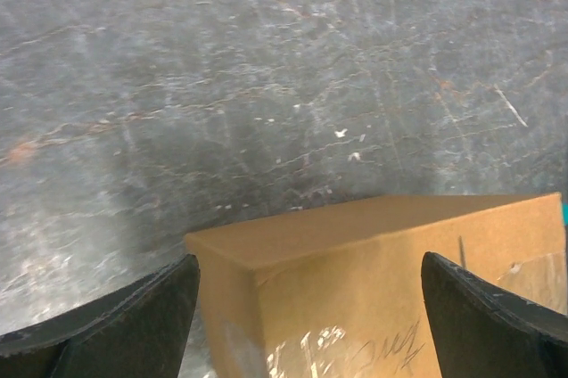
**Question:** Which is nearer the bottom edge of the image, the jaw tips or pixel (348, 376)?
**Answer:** pixel (348, 376)

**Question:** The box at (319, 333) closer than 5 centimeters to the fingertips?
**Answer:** yes

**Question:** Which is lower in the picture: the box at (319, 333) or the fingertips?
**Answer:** the box at (319, 333)

